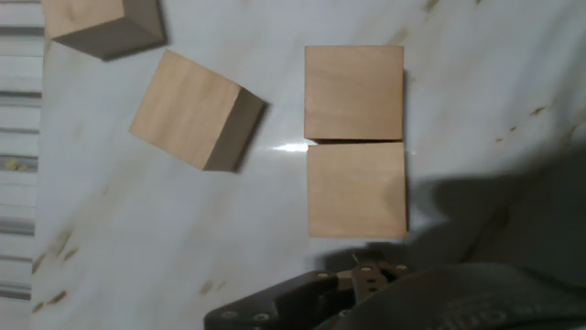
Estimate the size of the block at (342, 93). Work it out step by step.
Real size: about 4.9 cm
Endpoints: (305, 93), (402, 93)
Apparent size = 402 - 305 = 97 px
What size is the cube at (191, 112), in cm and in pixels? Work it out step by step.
Real size: about 6.4 cm
Endpoints: (147, 90), (246, 140)
Apparent size = sqrt((246 - 147)^2 + (140 - 90)^2) = 111 px
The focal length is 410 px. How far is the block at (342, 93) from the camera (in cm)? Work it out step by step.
Depth = focal length * real size / apparent size = 410 * 4.9 / 97 = 20.7 cm
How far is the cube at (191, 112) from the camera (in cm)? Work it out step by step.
Depth = focal length * real size / apparent size = 410 * 6.4 / 111 = 23.6 cm
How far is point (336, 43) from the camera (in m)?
0.26
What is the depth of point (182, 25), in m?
0.27
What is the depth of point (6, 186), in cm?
29.5
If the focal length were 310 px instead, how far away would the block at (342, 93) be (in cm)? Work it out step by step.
Depth = focal length * real size / apparent size = 310 * 4.9 / 97 = 15.7 cm
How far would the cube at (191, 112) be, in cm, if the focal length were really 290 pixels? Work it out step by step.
Depth = focal length * real size / apparent size = 290 * 6.4 / 111 = 16.7 cm
